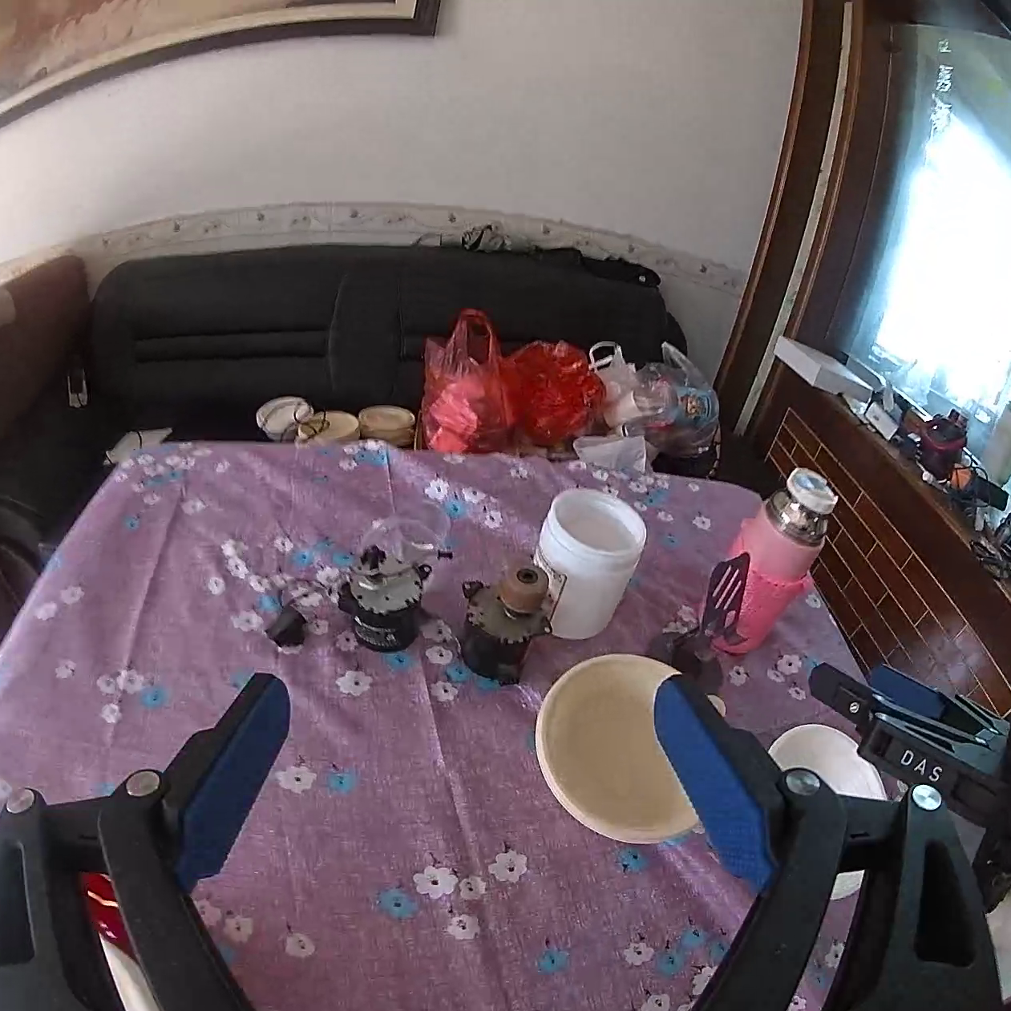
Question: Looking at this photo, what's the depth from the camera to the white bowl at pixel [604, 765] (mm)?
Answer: Somewhere near 326 mm.

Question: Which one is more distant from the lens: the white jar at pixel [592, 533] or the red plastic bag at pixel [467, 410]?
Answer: The red plastic bag sits farther back.

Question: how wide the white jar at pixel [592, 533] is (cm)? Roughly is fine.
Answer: roughly 8 cm

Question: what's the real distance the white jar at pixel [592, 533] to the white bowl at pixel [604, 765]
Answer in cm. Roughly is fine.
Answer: Just about 18 cm.

